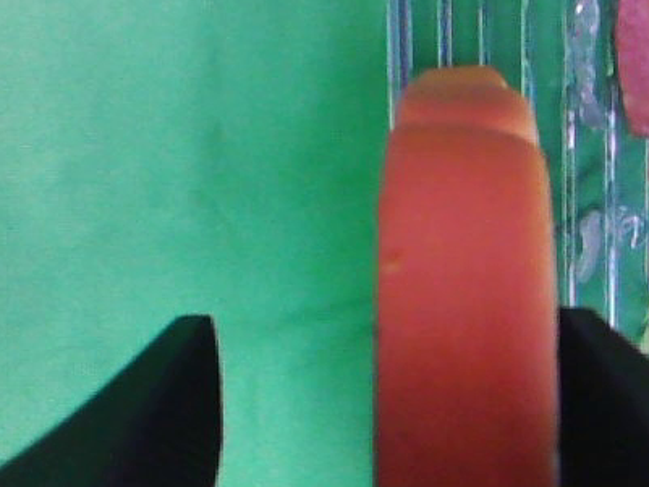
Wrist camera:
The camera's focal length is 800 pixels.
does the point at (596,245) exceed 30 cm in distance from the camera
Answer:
no
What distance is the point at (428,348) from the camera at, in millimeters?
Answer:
The camera is 81 mm from the point at (428,348).
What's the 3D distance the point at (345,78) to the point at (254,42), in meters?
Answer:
Straight line: 0.025 m.
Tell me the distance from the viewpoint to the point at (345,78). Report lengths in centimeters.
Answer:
The camera is 20.3 cm from the point at (345,78).
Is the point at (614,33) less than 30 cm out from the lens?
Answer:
yes
